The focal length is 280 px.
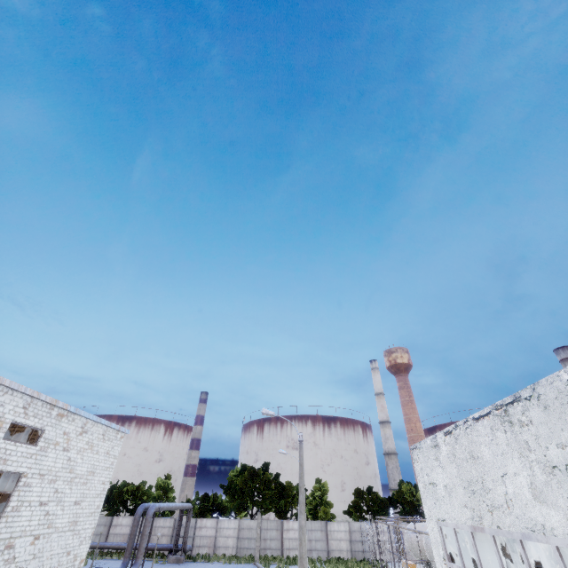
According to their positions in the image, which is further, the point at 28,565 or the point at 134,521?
the point at 134,521

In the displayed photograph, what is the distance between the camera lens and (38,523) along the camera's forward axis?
19.4 meters

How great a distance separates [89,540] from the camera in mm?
24000

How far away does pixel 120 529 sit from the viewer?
38.1 m

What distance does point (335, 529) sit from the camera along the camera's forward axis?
37.0 m

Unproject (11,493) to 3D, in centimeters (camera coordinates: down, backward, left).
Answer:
(1306, -1775, 1706)

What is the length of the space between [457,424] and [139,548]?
2913cm

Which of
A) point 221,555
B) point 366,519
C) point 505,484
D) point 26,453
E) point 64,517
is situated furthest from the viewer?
point 366,519

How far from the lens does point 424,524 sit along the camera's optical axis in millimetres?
31594

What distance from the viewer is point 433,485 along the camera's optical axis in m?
11.8

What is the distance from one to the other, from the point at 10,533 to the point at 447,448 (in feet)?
84.4

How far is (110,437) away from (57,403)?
8464mm

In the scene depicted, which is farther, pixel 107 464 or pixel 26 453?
pixel 107 464

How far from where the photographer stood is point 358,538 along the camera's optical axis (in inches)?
1432

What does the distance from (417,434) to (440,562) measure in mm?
71359

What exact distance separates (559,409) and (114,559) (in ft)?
157

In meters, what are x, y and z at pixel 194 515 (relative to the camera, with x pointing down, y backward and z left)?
(33.40, -41.03, 12.89)

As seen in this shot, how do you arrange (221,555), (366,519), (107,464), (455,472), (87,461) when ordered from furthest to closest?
(366,519) > (221,555) > (107,464) > (87,461) > (455,472)

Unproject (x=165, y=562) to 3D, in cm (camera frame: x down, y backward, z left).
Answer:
(3100, -3164, 1320)

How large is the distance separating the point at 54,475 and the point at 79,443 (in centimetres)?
259

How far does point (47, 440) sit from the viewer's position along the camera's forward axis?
20203mm

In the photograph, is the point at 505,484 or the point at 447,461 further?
the point at 447,461

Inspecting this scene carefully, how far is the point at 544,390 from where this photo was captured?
20.9ft
